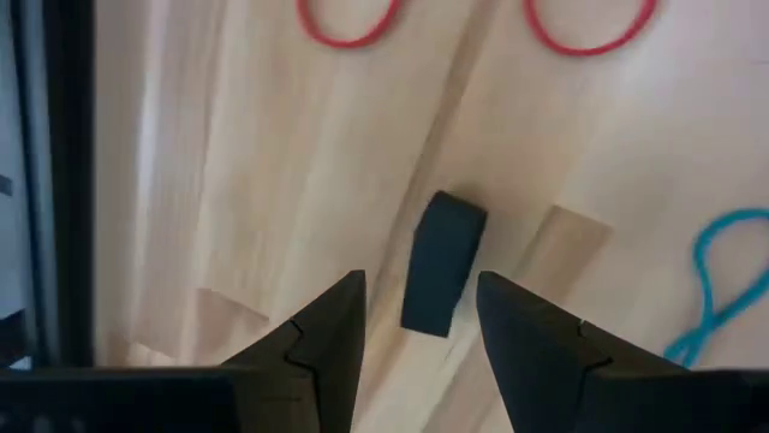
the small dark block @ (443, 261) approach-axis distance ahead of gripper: 2.6 cm
